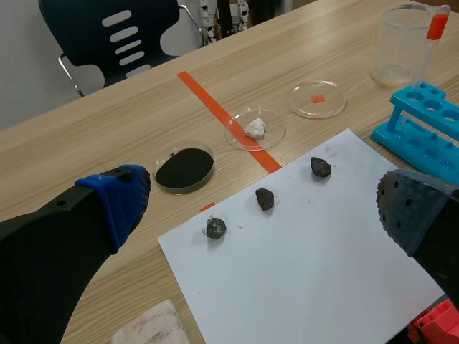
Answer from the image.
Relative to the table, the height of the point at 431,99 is 0.07 metres.
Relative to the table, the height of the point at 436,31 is 0.15 metres.
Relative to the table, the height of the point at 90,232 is 0.22 metres.
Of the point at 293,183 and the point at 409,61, the point at 293,183 is lower.
